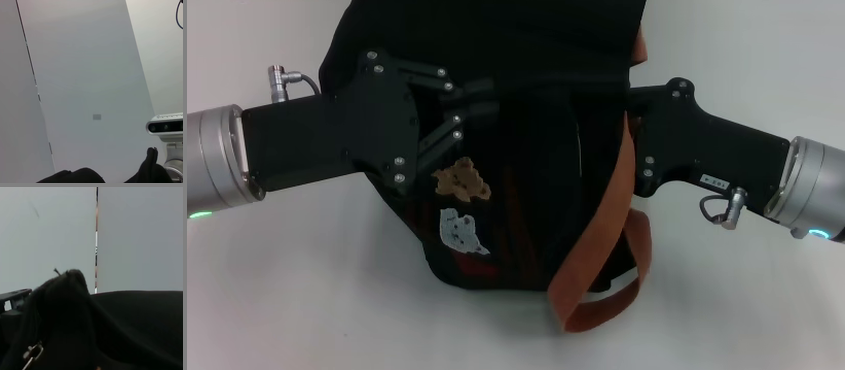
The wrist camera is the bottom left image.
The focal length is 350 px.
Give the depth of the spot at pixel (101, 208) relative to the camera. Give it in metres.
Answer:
The z-distance from the camera to the spot at pixel (101, 208) is 0.91 metres.
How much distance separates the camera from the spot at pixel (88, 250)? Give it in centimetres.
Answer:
Along the camera's viewing axis, the spot at pixel (88, 250) is 91 centimetres out.
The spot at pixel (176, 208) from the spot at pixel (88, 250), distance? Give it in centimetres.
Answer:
The segment joining the spot at pixel (176, 208) and the spot at pixel (88, 250) has a length of 28 centimetres.
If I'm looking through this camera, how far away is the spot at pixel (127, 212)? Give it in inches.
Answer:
From the lens, the spot at pixel (127, 212) is about 32 inches away.
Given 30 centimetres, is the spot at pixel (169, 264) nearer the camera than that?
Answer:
No.
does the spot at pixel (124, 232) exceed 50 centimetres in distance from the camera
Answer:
Yes.
